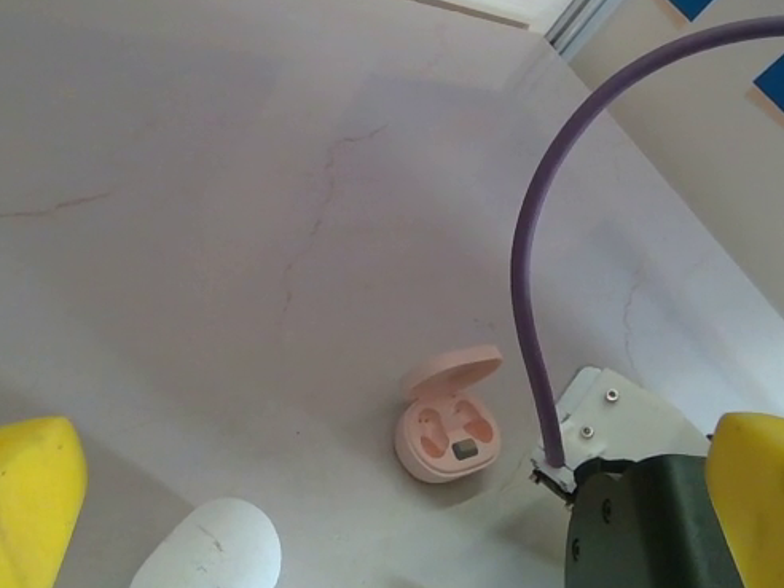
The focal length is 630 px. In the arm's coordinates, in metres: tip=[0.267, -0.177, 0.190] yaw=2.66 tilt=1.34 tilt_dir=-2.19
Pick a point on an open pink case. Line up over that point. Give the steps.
Open pink case: pixel (450, 421)
Where the gripper would land: below the image
Gap right in the image ≈ 0.123 m
Gap up in the image ≈ 0.121 m
Image right, in the arm's axes = (cos(yaw), sin(yaw)) = (cos(2.66), sin(2.66)) = (-0.886, 0.463)
Image up, in the arm's axes = (-sin(yaw), cos(yaw)) = (-0.463, -0.886)
Move = gap right × image right + gap up × image up = 0.123 × (-0.886, 0.463) + 0.121 × (-0.463, -0.886) = (-0.165, -0.050) m
New position = tip + move = (0.267, -0.177) + (-0.165, -0.050) = (0.102, -0.227) m
Length of the move = √((-0.165)² + (-0.050)²) = 0.172 m
Lined up before the move (within 0.02 m)? 0.172 ≥ 0.02, so no
